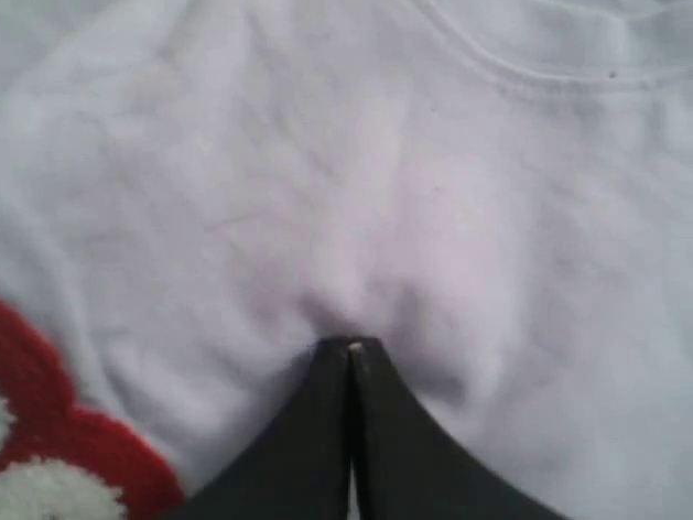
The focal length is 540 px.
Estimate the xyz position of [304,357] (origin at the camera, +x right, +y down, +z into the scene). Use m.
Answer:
(-0.009, 0.021, 0.119)

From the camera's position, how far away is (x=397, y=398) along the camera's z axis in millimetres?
90

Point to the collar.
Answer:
[545,68]

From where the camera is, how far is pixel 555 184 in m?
0.14

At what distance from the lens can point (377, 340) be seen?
112mm

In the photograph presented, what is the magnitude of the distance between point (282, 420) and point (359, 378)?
0.059ft

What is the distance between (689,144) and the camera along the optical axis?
14.1 centimetres

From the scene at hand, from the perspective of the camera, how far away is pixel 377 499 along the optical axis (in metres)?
0.06

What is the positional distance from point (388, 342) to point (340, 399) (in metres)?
0.04

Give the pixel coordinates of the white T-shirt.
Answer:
(324, 182)

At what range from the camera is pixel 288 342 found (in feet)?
0.39

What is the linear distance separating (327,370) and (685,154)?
0.11 m

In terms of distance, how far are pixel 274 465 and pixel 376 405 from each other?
0.070 feet

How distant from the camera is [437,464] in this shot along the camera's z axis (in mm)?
72

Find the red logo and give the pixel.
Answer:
[47,446]

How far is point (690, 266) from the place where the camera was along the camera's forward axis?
5.53 inches

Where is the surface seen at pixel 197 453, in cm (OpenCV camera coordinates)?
(-3.1, 4.0, 11.5)
